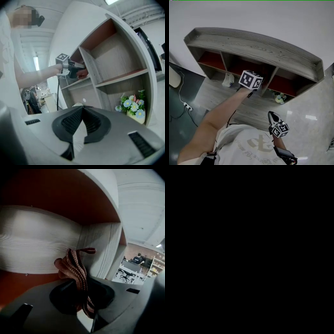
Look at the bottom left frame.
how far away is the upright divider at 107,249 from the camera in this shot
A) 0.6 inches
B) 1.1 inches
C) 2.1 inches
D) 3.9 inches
D) 3.9 inches
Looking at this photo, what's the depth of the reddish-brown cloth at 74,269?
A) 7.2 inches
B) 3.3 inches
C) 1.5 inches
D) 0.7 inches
B) 3.3 inches
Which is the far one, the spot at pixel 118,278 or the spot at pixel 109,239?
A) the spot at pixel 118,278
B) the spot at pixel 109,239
A) the spot at pixel 118,278
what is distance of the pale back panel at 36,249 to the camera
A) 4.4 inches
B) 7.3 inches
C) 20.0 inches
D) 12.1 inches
A) 4.4 inches
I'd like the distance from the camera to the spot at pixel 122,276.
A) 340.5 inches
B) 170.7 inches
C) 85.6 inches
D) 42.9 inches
C) 85.6 inches
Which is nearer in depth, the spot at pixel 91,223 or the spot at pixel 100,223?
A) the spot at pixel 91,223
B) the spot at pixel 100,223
B) the spot at pixel 100,223
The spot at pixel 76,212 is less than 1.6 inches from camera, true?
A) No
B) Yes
A) No
